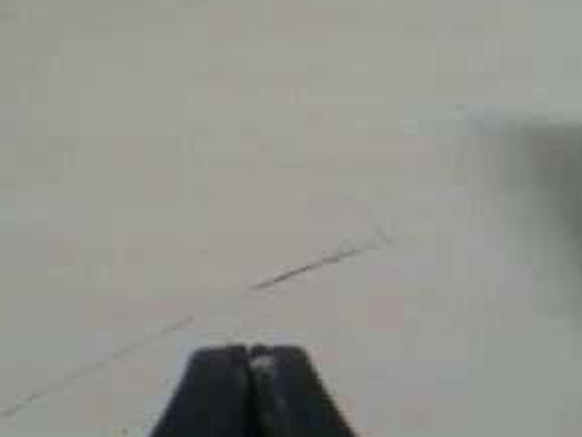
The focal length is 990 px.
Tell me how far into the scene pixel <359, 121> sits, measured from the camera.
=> 476mm
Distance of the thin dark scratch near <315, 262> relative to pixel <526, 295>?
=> 81mm
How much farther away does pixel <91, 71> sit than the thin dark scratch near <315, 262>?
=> 109mm
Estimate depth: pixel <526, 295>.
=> 386mm
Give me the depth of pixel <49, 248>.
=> 399mm
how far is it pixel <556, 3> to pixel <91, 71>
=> 271mm
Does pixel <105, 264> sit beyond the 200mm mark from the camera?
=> yes
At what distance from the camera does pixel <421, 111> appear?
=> 484mm
